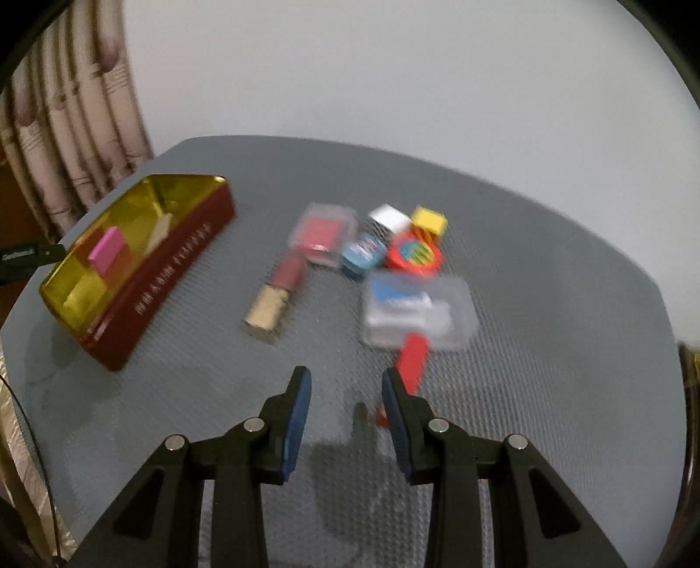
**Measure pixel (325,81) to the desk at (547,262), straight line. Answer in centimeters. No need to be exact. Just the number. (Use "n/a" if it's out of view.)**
45

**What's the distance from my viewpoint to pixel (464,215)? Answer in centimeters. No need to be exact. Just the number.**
32

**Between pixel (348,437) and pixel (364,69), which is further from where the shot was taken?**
pixel (364,69)

